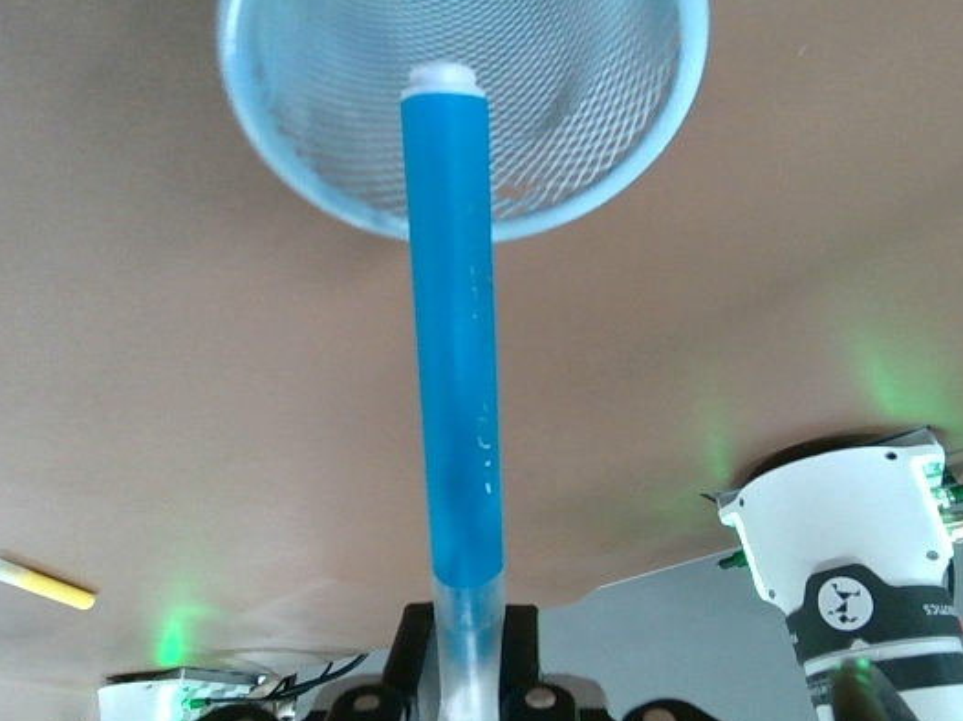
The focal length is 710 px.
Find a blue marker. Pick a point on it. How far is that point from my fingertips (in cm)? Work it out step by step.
Where the fingertips would meet: pixel (470, 641), depth ≈ 16.4 cm
Blue marker: pixel (445, 107), depth ≈ 11.3 cm
Forward = object depth − fingertip depth = 11.3 − 16.4 = -5.1 cm
Right of the fingertips ≈ -0.1 cm
Down from the fingertips ≈ -10.4 cm
Total distance = √(forward² + right² + down²) = √((-5.1)² + (-0.1)² + (-10.4)²) = 11.6 cm
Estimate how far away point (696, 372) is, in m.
0.433
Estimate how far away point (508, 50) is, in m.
0.196
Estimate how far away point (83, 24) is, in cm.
21.2
